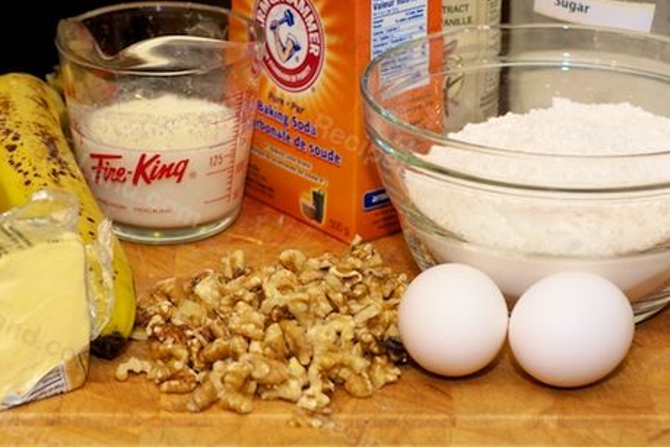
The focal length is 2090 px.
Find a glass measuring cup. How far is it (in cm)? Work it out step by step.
Location: (161, 113)
Opposite edges: (146, 2), (181, 241)
Span in the image = sqrt((181 - 146)^2 + (241 - 2)^2) = 242 px
Physical span ≈ 11.7 cm
Distance from the camera = focal length * physical span / span in the image = 2090 * 11.7 / 242 = 101.0 cm
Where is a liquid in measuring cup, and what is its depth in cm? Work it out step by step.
Location: (165, 164)
Opposite edges: (76, 152), (244, 174)
Span in the image = sqrt((244 - 76)^2 + (174 - 152)^2) = 169 px
Physical span ≈ 8.2 cm
Distance from the camera = focal length * physical span / span in the image = 2090 * 8.2 / 169 = 101.4 cm
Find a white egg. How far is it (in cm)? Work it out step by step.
Location: (571, 329)
Opposite edges: (510, 346), (632, 313)
Span in the image = sqrt((632 - 510)^2 + (346 - 313)^2) = 126 px
Physical span ≈ 5.3 cm
Distance from the camera = focal length * physical span / span in the image = 2090 * 5.3 / 126 = 87.9 cm
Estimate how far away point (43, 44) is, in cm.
123.1
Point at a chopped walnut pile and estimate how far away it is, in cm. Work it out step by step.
Location: (275, 330)
Opposite edges: (120, 365), (394, 316)
Span in the image = sqrt((394 - 120)^2 + (365 - 316)^2) = 278 px
Physical span ≈ 12.3 cm
Distance from the camera = focal length * physical span / span in the image = 2090 * 12.3 / 278 = 92.5 cm
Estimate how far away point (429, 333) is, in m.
0.88
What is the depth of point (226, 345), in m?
0.91
